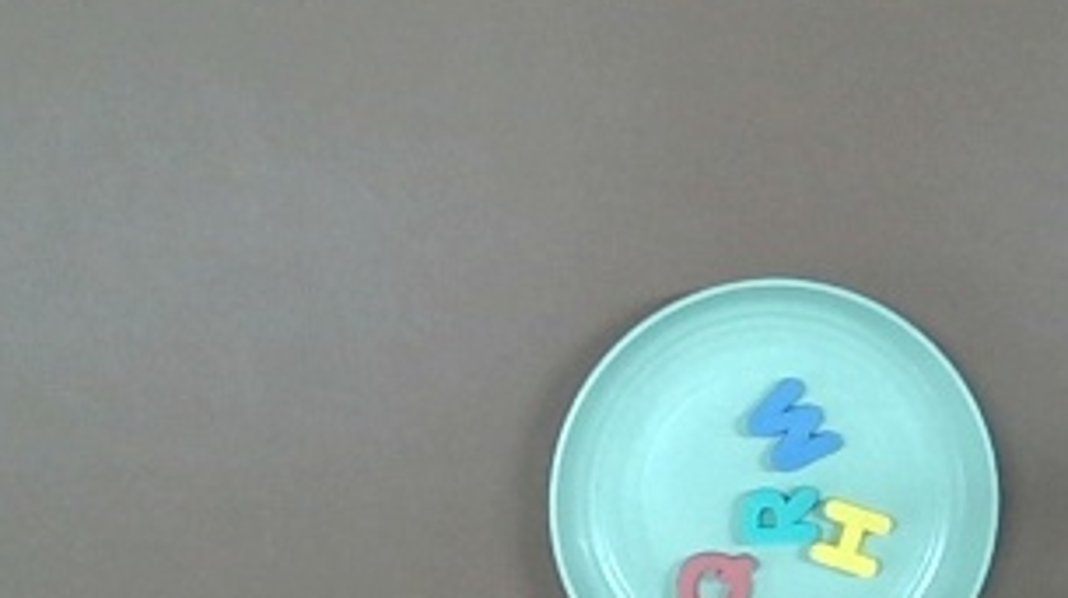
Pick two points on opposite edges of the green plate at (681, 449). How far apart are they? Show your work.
Real size ≈ 19.8 cm
Edges: (551, 503), (996, 503)
Apparent size = 996 − 551 = 445 px
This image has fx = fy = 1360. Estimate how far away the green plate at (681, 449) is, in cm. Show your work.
Distance from the camera = focal length × real size ÷ apparent size = 1360 × 19.8 ÷ 445 = 60.5 cm
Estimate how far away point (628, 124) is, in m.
0.615
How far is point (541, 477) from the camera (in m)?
0.621
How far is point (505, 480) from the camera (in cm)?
62.0
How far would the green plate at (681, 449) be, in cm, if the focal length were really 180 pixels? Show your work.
Distance from the camera = focal length × real size ÷ apparent size = 180 × 19.8 ÷ 445 = 8.0 cm
